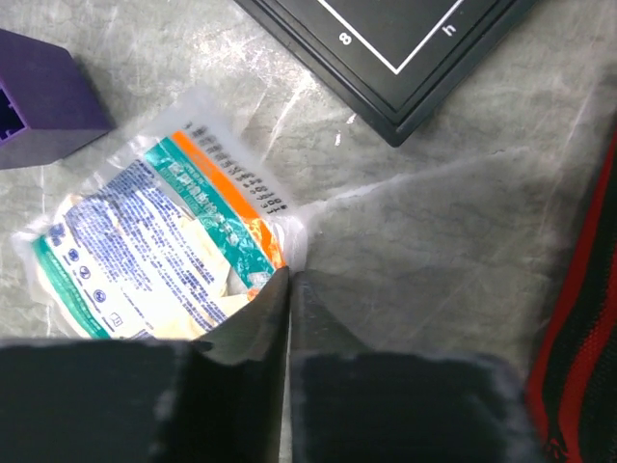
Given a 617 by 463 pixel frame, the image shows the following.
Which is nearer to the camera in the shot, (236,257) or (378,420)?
(378,420)

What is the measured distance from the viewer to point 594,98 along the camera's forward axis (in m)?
0.124

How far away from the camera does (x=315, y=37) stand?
111 millimetres

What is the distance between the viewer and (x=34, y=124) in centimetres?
10.8

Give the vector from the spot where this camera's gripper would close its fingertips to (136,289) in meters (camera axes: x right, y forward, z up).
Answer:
(-0.064, 0.004, -0.005)

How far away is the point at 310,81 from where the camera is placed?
0.133 meters

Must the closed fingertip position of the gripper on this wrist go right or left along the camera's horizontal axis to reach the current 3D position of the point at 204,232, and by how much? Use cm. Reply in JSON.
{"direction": "left", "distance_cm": 3.4}

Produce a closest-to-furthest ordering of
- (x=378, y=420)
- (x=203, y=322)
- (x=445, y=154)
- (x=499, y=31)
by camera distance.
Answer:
(x=378, y=420) < (x=499, y=31) < (x=445, y=154) < (x=203, y=322)

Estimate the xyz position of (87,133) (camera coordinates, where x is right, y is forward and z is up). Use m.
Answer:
(-0.079, 0.135, 0.036)

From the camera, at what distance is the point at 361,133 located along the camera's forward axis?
0.445ft

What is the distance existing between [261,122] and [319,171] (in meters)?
0.028

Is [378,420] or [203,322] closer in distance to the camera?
[378,420]

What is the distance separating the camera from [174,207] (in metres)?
0.147

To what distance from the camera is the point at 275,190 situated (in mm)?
144

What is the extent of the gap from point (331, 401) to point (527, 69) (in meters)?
0.136

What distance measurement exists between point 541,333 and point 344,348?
11.1cm

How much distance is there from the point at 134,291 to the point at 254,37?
0.356 feet

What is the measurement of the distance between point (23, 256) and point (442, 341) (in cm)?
18.5

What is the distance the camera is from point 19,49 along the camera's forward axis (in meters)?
0.114

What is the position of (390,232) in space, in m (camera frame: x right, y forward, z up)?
(0.032, 0.144, 0.000)

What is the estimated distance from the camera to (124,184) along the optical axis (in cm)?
14.9

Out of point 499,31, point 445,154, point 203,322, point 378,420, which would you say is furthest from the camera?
point 203,322

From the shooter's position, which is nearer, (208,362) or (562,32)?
(208,362)

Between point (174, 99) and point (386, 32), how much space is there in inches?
3.14

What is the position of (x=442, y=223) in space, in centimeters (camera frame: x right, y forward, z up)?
(5.0, 14.0, 0.4)

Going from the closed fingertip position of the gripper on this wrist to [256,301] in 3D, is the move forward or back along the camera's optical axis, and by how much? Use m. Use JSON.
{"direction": "back", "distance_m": 0.042}

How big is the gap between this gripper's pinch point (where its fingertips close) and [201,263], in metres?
0.036
